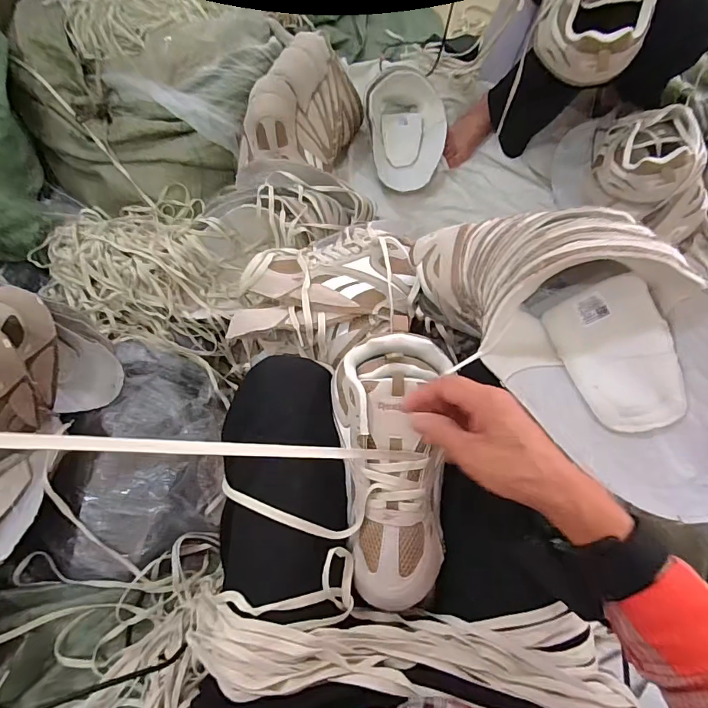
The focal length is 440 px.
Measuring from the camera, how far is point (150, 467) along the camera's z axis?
25.07 inches

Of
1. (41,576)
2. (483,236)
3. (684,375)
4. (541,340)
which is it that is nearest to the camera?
(684,375)

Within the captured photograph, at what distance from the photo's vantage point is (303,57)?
0.829 meters

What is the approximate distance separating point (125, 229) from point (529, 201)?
81.9cm

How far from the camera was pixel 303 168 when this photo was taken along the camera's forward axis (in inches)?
29.35

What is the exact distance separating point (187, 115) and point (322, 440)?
0.760m

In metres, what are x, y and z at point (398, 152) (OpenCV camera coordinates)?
(0.099, -0.454, 0.992)

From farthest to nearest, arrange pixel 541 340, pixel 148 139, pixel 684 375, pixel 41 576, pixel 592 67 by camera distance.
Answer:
pixel 148 139 > pixel 592 67 > pixel 41 576 > pixel 541 340 > pixel 684 375

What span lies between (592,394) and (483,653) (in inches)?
9.14

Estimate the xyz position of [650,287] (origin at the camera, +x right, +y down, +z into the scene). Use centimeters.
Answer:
(25.0, -5.6, 37.1)

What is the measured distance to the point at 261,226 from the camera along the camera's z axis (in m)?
0.821

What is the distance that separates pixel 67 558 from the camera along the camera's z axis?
0.593 meters

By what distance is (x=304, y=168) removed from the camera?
2.446 feet

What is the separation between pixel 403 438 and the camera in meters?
0.391

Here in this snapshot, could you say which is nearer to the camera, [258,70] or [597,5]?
[597,5]

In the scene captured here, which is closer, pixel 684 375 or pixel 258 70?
pixel 684 375

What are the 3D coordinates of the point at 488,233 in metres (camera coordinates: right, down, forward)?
(0.152, -0.137, 0.500)

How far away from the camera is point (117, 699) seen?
1.745 feet

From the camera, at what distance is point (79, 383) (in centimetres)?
66.3

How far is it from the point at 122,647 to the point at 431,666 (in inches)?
17.18

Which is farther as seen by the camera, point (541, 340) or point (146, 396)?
point (146, 396)

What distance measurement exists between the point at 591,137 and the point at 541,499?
907mm

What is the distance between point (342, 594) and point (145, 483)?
0.379 metres
